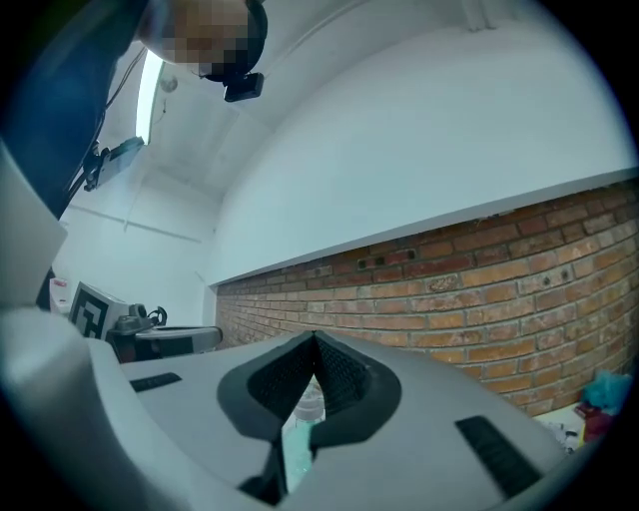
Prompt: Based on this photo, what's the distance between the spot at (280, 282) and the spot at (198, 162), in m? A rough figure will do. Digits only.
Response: 2.39

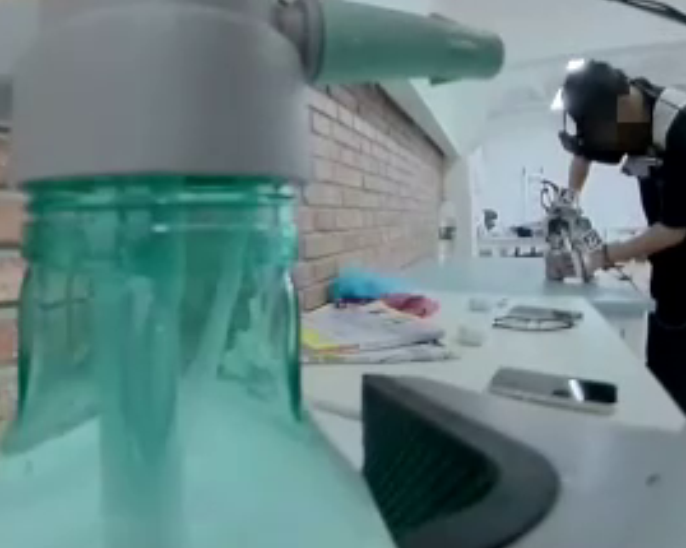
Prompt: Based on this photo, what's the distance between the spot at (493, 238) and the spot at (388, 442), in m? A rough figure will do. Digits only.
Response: 4.69

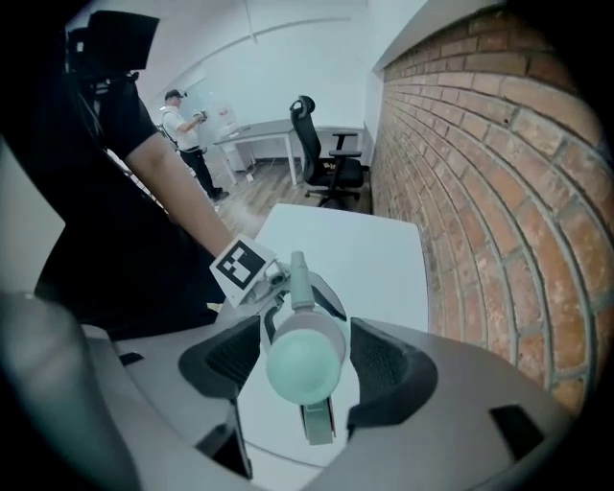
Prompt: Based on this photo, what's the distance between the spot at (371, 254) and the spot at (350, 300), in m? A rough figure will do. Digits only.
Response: 0.17

